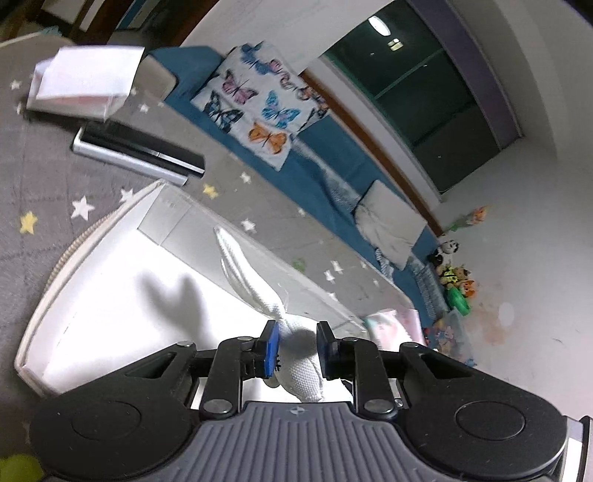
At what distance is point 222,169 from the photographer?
41.7cm

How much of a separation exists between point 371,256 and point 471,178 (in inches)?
74.55

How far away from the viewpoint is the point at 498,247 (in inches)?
78.83

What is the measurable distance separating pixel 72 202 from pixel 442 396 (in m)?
0.299

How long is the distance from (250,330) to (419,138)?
111.75 inches

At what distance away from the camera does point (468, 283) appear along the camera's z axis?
206.7 cm

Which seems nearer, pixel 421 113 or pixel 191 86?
pixel 191 86

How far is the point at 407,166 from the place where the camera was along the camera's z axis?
96.23 inches

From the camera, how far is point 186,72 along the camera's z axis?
866 mm

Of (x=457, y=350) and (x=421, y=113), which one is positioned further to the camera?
(x=421, y=113)

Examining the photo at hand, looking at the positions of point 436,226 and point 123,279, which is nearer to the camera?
point 123,279

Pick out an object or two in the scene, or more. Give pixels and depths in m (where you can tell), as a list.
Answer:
- grey star-patterned carpet [45, 193]
- long black-and-silver box [137, 152]: 0.255 m
- white paper packet [85, 82]
- white rectangular container [41, 330]

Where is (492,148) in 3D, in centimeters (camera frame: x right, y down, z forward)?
(221.1, -128.4, 236.9)

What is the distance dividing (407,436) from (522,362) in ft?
7.290

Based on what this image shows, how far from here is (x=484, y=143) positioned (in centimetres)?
235.3

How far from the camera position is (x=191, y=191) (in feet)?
1.087

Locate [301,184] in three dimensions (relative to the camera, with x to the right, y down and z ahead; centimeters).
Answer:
(1.4, -44.0, 155.8)

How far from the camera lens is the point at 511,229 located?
1949 millimetres
